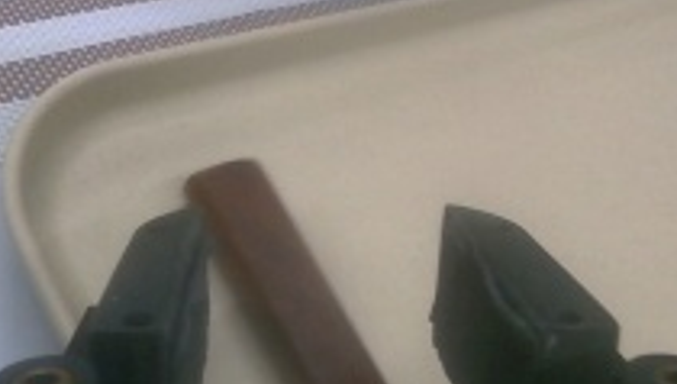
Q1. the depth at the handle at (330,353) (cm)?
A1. 12.2

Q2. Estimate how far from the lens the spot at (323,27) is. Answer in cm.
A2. 17.5

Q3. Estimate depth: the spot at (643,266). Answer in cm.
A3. 18.1

